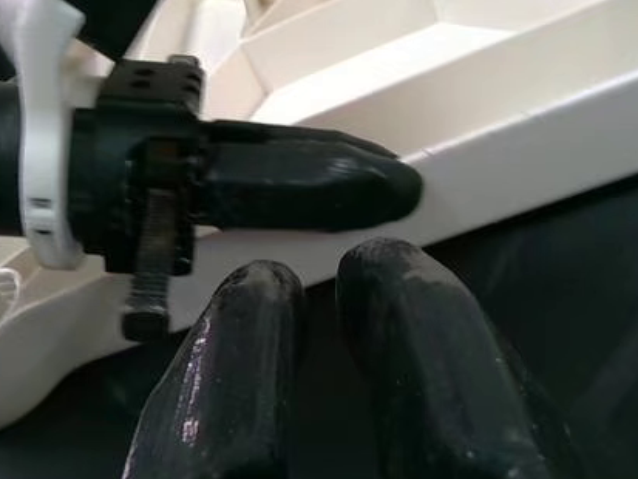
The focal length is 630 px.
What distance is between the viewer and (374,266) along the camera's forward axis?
0.088 metres

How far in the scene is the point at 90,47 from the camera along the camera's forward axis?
0.162 m

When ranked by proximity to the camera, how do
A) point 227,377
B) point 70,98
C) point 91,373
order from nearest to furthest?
point 227,377 → point 70,98 → point 91,373

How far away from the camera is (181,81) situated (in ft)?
0.576

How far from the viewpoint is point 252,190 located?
0.571 feet

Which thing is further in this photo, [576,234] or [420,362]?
[576,234]

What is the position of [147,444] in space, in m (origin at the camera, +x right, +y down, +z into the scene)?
(-0.017, 0.021, 0.063)

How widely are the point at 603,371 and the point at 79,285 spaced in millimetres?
163

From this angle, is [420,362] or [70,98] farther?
[70,98]

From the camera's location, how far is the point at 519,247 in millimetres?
195

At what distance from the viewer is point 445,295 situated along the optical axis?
7.5 centimetres

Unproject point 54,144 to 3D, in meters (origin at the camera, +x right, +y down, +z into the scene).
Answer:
(-0.070, -0.025, 0.160)

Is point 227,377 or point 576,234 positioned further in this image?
point 576,234

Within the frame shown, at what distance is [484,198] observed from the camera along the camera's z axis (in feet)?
0.634

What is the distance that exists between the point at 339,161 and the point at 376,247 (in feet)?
0.277

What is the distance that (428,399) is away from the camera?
0.063 m

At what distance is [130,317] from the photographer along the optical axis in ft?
0.513

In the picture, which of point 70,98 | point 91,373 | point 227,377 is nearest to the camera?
point 227,377

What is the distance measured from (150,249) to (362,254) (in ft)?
0.279

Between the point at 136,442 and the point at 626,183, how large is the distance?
176mm

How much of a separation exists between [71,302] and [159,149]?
0.082 meters

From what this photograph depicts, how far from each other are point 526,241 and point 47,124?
0.468 feet

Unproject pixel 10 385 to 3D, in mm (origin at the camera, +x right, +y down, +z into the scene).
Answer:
(-114, 54, 224)
